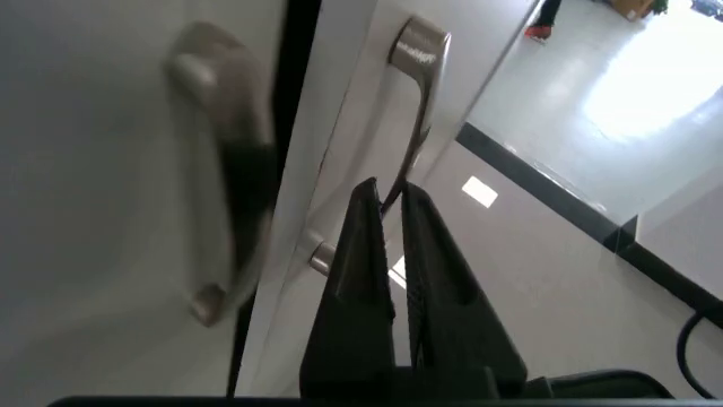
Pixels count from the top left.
<question>Tell me the distance from the viewpoint to the surface at (620,347). Measure in mm.</question>
<answer>Depth: 1011 mm.</answer>
